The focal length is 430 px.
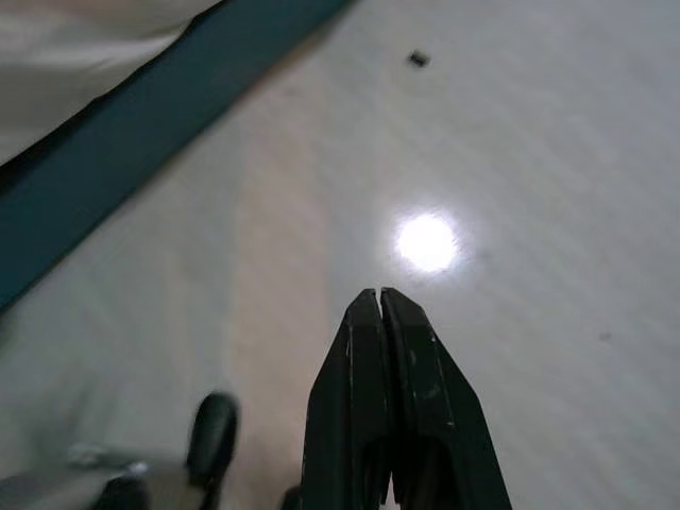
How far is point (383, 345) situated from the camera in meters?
0.08

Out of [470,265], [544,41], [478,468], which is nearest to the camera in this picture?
[478,468]

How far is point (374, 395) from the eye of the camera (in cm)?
7.2

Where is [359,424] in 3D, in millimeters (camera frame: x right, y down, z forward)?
(3, 28, 67)

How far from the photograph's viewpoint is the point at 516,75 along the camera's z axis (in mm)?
822

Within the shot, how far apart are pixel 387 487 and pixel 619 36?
3.363ft

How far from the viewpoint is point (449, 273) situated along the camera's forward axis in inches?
25.45

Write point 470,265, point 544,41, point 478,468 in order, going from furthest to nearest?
1. point 544,41
2. point 470,265
3. point 478,468

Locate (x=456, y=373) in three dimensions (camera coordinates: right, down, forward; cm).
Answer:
(2.1, 2.3, 7.8)

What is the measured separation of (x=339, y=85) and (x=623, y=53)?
546 mm

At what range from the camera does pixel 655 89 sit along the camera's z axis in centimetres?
80.7

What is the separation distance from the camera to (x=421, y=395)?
7.1cm

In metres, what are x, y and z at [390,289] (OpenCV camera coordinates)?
(0.013, 0.011, 0.113)

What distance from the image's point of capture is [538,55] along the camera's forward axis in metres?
0.83

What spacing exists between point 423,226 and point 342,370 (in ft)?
2.03

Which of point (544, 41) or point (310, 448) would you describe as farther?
point (544, 41)

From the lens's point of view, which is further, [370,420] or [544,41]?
[544,41]

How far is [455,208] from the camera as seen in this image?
70.0 centimetres

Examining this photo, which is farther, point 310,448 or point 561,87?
point 561,87

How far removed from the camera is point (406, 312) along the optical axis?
91mm

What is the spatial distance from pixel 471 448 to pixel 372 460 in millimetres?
15
